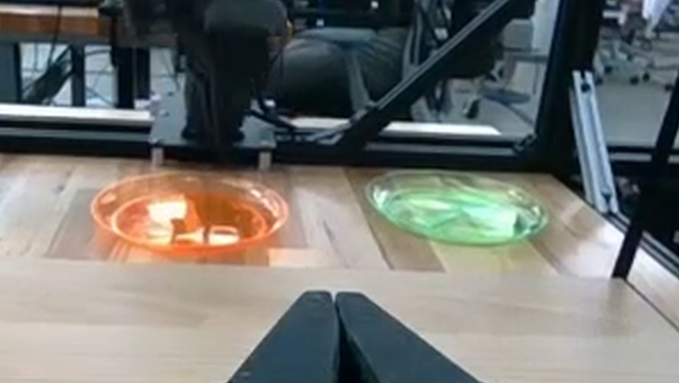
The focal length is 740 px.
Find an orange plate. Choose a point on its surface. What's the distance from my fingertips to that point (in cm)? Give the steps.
Where the fingertips would meet: at (342, 326), depth ≈ 11.0 cm
Orange plate: at (201, 215), depth ≈ 63.2 cm
Forward = object depth - fingertip depth = 63.2 - 11.0 = 52.2 cm
Right of the fingertips ≈ -7.2 cm
Down from the fingertips ≈ -0.4 cm
Total distance = √(forward² + right² + down²) = √(52.2² + (-7.2)² + (-0.4)²) = 52.7 cm
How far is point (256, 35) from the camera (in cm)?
52.4
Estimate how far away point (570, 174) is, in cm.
77.8
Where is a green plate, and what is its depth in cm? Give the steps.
Pixel: (463, 210)
Edges: (371, 200), (546, 216)
Span in the image = √((546 - 371)² + (216 - 200)²) = 176 px
Actual span ≈ 16.0 cm
Depth = focal length × actual span / span in the image = 740 × 16.0 / 176 = 67.3 cm
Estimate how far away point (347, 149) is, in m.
0.78
